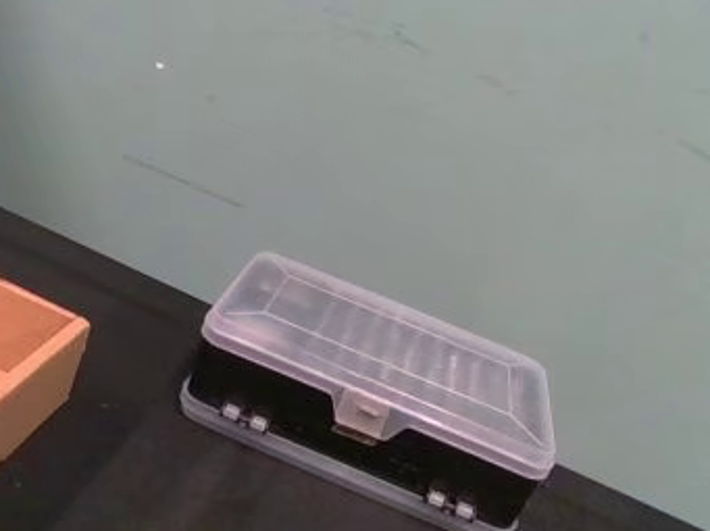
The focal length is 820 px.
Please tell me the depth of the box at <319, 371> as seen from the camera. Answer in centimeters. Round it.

34

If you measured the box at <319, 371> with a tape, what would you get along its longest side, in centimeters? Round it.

15

